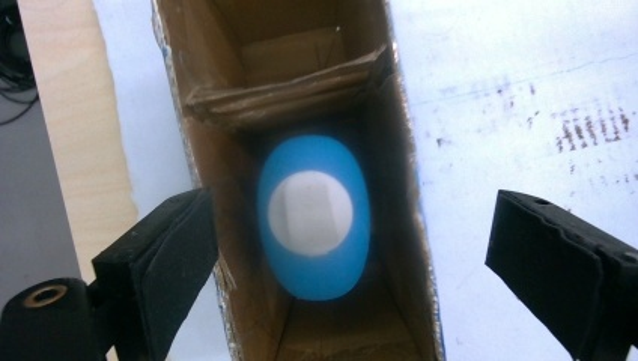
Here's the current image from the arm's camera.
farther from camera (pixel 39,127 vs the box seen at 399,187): Pixel 39,127.
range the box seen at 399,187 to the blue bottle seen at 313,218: 66 mm.
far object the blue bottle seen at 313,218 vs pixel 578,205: Pixel 578,205.
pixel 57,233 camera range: 1012 mm.
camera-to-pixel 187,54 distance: 169 mm.
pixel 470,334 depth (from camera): 321 mm.
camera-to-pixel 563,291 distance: 69 mm.
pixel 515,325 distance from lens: 320 mm.
